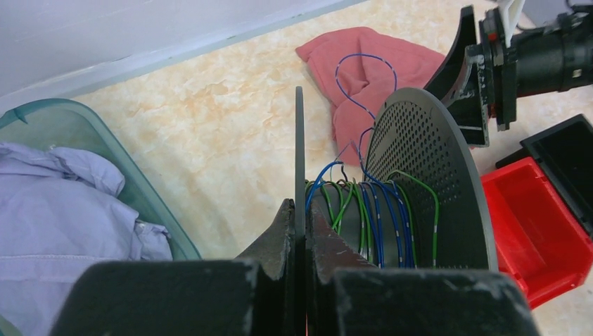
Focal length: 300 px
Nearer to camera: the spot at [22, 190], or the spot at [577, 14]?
spot at [577, 14]
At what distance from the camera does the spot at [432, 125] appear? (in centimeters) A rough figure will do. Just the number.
14
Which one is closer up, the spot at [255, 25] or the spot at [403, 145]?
spot at [403, 145]
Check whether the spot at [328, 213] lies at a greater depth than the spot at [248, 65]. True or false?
False.
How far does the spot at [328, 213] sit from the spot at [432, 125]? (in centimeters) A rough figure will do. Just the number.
7
